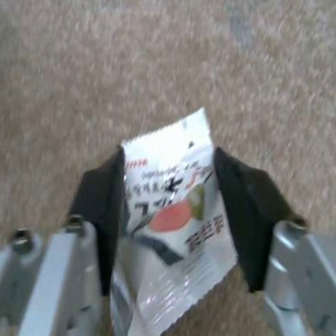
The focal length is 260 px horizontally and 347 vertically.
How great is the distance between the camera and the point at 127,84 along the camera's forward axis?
16.6 centimetres

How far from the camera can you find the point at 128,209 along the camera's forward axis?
0.118 metres

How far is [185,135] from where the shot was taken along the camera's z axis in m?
0.129

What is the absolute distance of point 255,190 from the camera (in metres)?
0.095

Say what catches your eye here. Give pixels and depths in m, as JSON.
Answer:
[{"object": "white wrapper", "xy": [172, 229], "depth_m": 0.119}]

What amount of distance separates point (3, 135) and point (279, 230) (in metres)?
0.152

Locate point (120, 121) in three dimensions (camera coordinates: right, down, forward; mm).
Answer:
(-29, -21, 156)

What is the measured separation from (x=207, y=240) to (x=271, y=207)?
43 millimetres

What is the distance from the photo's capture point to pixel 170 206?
0.120 metres

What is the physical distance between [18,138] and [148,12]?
0.363ft

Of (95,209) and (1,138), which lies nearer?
(95,209)

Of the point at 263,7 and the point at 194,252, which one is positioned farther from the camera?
the point at 263,7

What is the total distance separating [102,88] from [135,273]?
93 millimetres

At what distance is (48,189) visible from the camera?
0.456ft

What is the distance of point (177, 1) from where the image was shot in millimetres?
193

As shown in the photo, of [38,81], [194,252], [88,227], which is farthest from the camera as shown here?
[38,81]

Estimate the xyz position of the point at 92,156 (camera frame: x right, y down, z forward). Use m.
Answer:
(-0.043, -0.005, 0.147)

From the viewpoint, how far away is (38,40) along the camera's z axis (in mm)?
176
